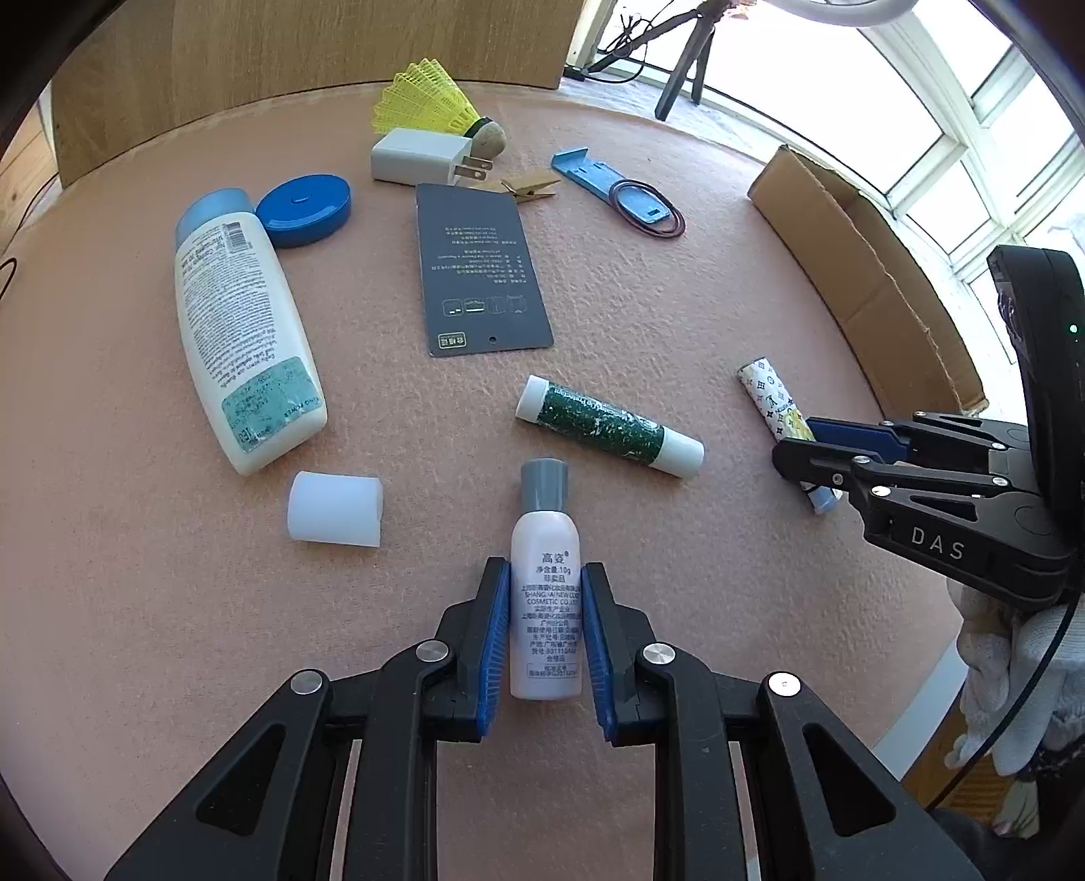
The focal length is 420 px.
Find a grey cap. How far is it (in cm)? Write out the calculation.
Pixel: (545, 487)
Endpoints: (521, 485), (567, 485)
Size in the image = 567 - 521 = 46 px
Physical size ≈ 1.4 cm
Depth = focal length * physical size / size in the image = 420 * 1.4 / 46 = 12.8 cm
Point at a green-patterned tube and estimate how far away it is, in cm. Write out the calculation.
Pixel: (604, 427)
Endpoints: (603, 450), (619, 409)
Size in the image = sqrt((619 - 603)^2 + (450 - 409)^2) = 44 px
Physical size ≈ 1.5 cm
Depth = focal length * physical size / size in the image = 420 * 1.5 / 44 = 14.3 cm
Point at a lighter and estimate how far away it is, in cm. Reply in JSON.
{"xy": [767, 390], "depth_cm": 17.5}
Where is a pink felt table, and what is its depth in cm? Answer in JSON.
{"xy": [679, 305], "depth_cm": 19.4}
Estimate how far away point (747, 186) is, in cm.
29.5
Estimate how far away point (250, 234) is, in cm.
11.7
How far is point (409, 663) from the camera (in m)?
0.074
